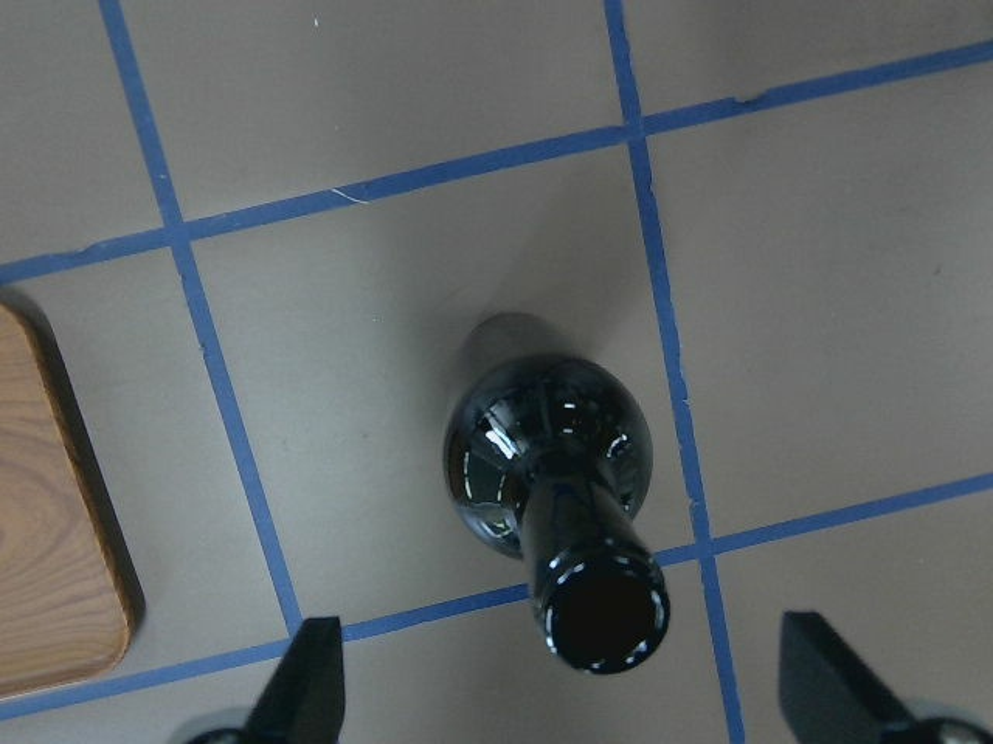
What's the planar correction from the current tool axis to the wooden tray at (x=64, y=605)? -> 10.1 inches left; 3.8 inches down
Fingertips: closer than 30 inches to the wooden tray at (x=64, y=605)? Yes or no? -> yes
